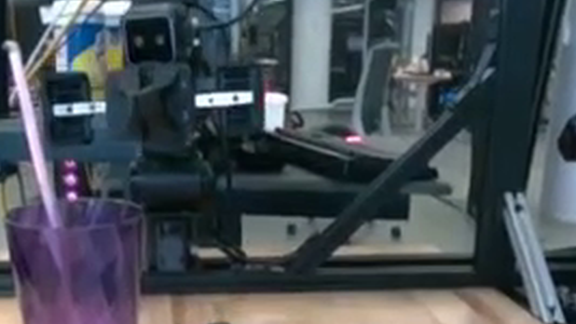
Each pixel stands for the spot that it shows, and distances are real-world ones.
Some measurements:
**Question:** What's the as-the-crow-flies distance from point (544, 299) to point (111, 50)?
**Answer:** approximately 38.5 cm

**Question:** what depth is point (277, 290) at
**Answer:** approximately 57.2 cm

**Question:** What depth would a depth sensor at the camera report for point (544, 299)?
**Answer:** approximately 54.3 cm

